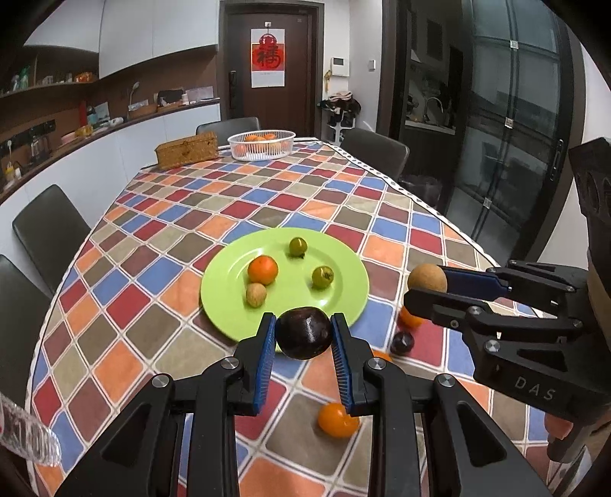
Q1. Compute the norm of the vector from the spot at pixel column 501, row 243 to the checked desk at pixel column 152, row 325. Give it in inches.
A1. 61.1 inches.

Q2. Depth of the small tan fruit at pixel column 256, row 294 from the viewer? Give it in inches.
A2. 10.9 inches.

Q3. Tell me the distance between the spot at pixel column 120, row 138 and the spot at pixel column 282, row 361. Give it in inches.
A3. 83.1 inches.

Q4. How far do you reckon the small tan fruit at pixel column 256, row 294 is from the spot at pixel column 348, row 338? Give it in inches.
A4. 7.7 inches.

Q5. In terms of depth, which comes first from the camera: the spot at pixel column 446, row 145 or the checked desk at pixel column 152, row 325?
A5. The checked desk at pixel column 152, row 325.

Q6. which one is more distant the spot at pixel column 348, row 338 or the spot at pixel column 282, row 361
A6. The spot at pixel column 282, row 361.

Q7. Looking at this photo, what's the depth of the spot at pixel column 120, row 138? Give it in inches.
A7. 50.7 inches.

